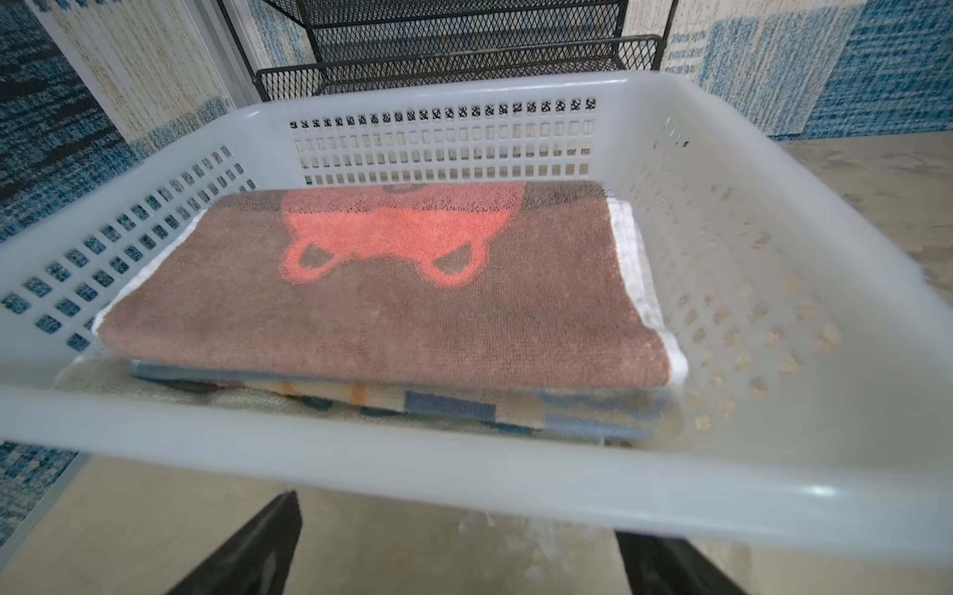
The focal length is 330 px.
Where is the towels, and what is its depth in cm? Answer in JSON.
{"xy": [392, 299], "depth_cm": 16.2}
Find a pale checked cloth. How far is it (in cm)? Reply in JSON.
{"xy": [464, 407], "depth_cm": 13.6}
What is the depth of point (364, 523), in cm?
15.7
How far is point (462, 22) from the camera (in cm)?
35.2
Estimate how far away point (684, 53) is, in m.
0.351
